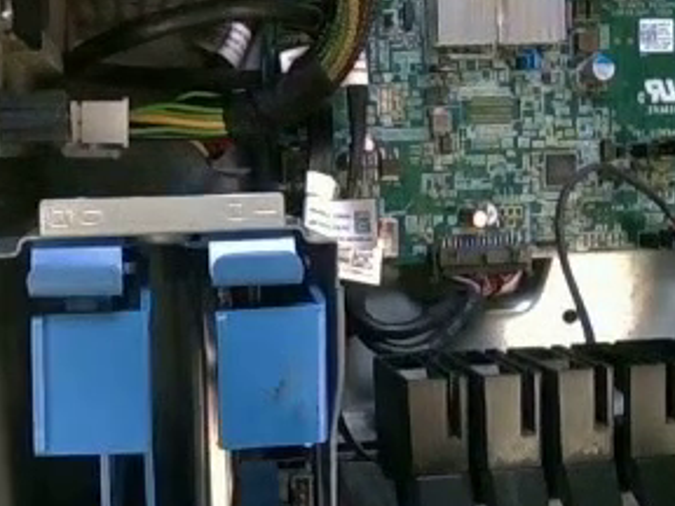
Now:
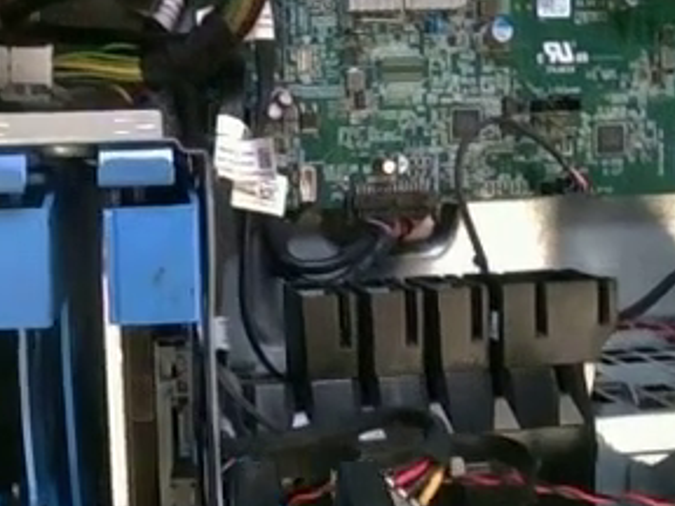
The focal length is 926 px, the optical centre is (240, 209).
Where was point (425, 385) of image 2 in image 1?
[543, 479]
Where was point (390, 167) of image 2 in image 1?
[480, 219]
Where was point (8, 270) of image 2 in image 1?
[99, 386]
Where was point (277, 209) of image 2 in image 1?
[373, 278]
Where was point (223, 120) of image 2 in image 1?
[313, 177]
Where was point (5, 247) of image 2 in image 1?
[97, 357]
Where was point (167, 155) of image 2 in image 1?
[290, 247]
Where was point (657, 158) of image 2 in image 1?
out of view
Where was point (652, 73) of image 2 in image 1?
out of view
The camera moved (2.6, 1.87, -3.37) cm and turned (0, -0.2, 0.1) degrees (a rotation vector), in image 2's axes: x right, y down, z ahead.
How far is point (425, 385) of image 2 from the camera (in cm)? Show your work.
Match in image 1: (543, 479)
Lens distortion: small
Without the rotation = (543, 479) rotated by (0, 0.2, -0.1) degrees = (547, 479)
Parallax in x = 547 − 425 = 122 px
Pixels from centre = 547 − 240 = 307 px
Depth = (focal length × move right − pixels from centre × move ahead) ÷ parallax = (926 × 2.6 − 307 × (-3.37)) ÷ 122 = (2407.6 − (-1034.59)) ÷ 122 = 3442.19 ÷ 122 = 28.2 cm
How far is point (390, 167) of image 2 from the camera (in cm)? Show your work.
Match in image 1: (480, 219)
Lens distortion: small
Without the rotation = (480, 219) rotated by (0, 0.2, -0.1) degrees = (483, 219)
Parallax in x = 483 − 390 = 93 px
Pixels from centre = 483 − 240 = 243 px
Depth = (focal length × move right − pixels from centre × move ahead) ÷ parallax = (926 × 2.6 − 243 × (-3.37)) ÷ 93 = (2407.6 − (-818.91)) ÷ 93 = 3226.51 ÷ 93 = 34.7 cm
